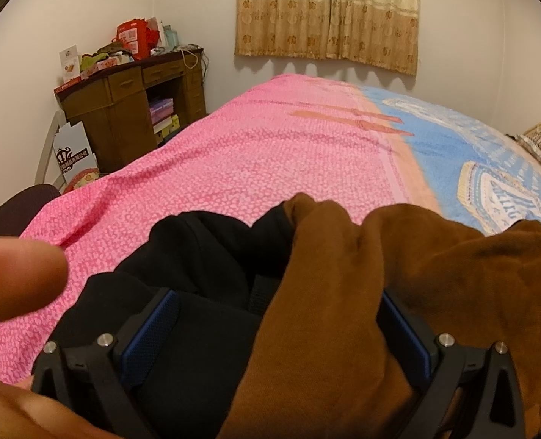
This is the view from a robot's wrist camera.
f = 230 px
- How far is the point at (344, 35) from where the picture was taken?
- Looks like 1295 mm.
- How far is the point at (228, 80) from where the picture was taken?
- Looks like 1836 mm.
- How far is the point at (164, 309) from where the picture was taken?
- Looks like 86 mm.
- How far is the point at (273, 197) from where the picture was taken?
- Looks like 230 mm.
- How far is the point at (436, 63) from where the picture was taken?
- Looks like 1241 mm.
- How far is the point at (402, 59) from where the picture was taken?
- Looks like 1316 mm.
